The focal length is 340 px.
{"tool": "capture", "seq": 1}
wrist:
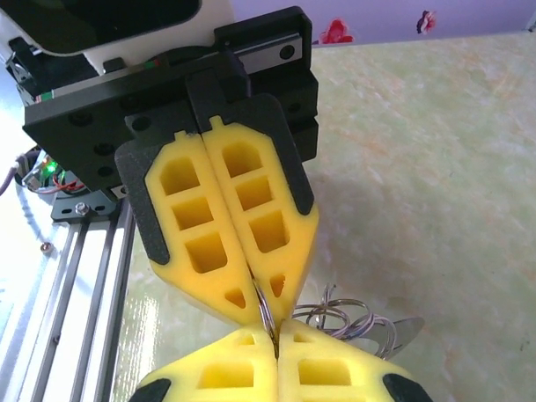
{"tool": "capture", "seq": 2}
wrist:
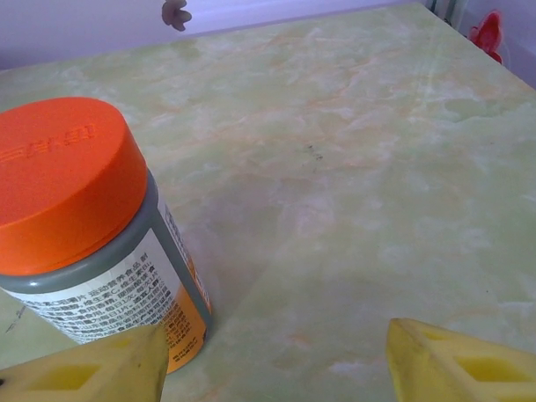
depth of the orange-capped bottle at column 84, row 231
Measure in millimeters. 80mm.
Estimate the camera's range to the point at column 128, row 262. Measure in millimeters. 94mm.
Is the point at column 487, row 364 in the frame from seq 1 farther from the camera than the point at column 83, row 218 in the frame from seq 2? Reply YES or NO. YES.
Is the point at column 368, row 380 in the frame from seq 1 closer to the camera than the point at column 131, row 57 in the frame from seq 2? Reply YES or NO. YES.
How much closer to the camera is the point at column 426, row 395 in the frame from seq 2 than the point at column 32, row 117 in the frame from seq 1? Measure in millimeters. 35mm.
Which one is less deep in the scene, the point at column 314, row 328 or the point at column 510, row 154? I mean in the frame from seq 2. The point at column 314, row 328.
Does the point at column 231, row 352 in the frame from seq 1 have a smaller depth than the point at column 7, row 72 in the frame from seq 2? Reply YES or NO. YES.
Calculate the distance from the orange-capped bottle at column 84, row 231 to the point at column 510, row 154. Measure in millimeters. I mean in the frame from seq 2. 249mm.
